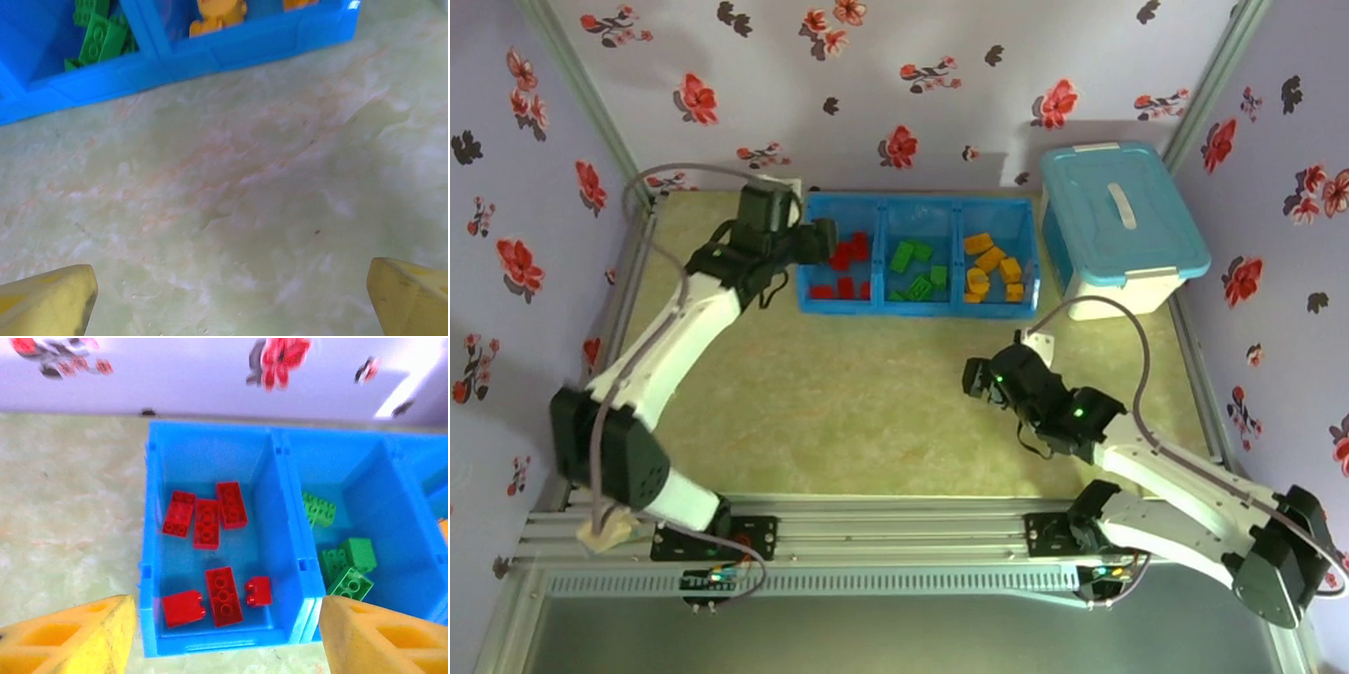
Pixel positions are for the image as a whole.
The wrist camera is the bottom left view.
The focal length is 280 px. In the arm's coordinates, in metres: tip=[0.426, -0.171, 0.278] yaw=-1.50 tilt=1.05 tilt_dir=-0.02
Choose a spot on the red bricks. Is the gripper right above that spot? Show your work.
Red bricks: at (223, 595)
Spot straight below the gripper: (192, 640)
Error right in the image: about 0.034 m
Error up in the image: about 0.052 m
Image right, in the arm's axes = (cos(yaw), sin(yaw)) = (cos(-1.50), sin(-1.50)) = (0.071, -0.997)
Image up, in the arm's axes = (-sin(yaw), cos(yaw)) = (0.997, 0.071)
Move = error right * image right + error up * image up = 0.034 * (0.071, -0.997) + 0.052 * (0.997, 0.071) = (0.054, -0.030) m
Goal = tip + move = (0.426, -0.171) + (0.054, -0.030) = (0.480, -0.201) m
Length of the move = sqrt(0.054^2 + (-0.030)^2) = 0.062 m
Lined up (within 0.02 m)? 0.062 >= 0.02, so no
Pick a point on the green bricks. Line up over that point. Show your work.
Green bricks: at (350, 555)
Spot straight below the gripper: (192, 640)
Error right in the image: about 0.200 m
Error up in the image: about 0.110 m
Image right, in the arm's axes = (cos(yaw), sin(yaw)) = (cos(-1.50), sin(-1.50)) = (0.071, -0.997)
Image up, in the arm's axes = (-sin(yaw), cos(yaw)) = (0.997, 0.071)
Move = error right * image right + error up * image up = 0.200 * (0.071, -0.997) + 0.110 * (0.997, 0.071) = (0.124, -0.192) m
Goal = tip + move = (0.426, -0.171) + (0.124, -0.192) = (0.550, -0.363) m
Length of the move = sqrt(0.124^2 + (-0.192)^2) = 0.229 m
Lined up before the move (within 0.02 m)? 0.229 >= 0.02, so no
